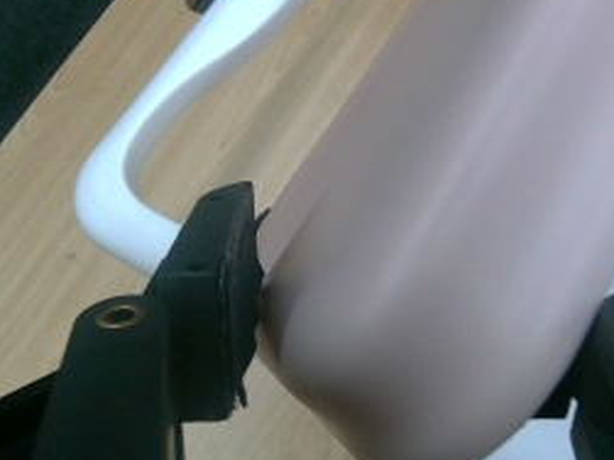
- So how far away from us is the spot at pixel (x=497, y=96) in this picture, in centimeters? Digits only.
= 8.4
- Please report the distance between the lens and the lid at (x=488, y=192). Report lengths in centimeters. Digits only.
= 8.0
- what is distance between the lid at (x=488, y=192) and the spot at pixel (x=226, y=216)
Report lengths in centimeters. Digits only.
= 4.6
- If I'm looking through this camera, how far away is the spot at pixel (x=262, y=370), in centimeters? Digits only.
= 33.4
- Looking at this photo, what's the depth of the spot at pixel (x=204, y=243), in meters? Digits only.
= 0.090
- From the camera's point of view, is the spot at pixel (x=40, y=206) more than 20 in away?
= No.
